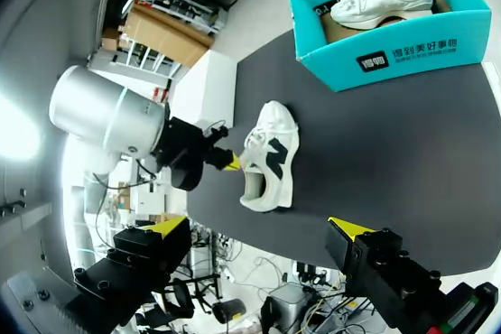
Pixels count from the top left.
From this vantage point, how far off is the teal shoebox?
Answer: Maybe 220 mm.
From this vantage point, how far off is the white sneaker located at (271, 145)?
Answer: Maybe 453 mm.
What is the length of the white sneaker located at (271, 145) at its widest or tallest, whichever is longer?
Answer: It measures roughly 277 mm.
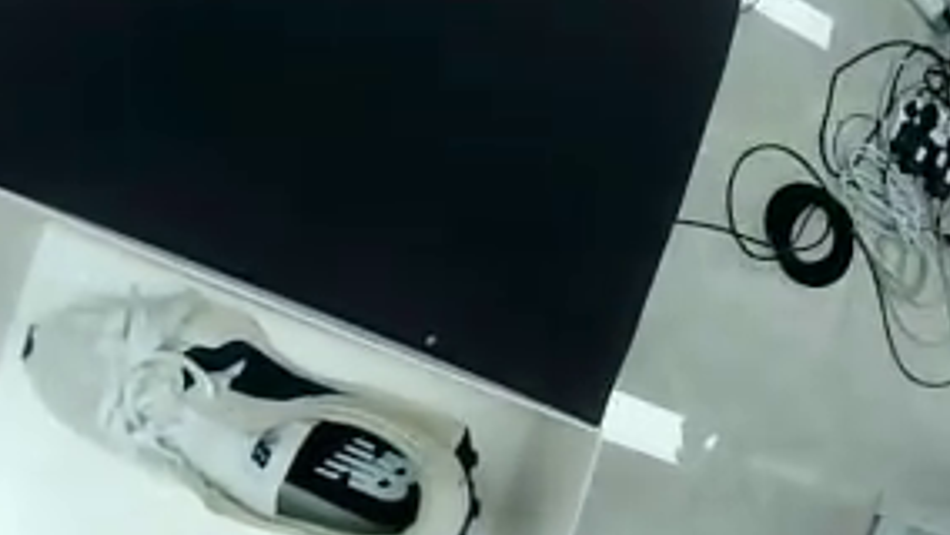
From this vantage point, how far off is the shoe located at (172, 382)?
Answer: Maybe 372 mm.
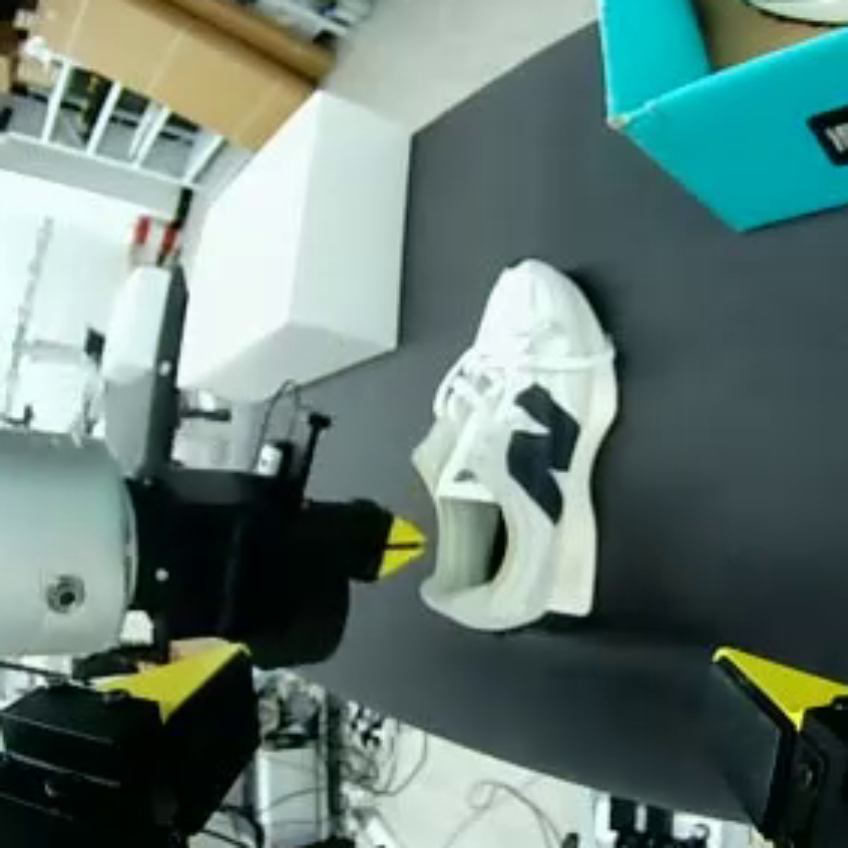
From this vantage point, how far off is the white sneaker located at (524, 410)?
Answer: Maybe 454 mm.
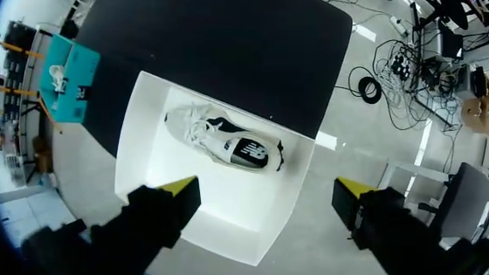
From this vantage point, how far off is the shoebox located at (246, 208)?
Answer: Maybe 442 mm.
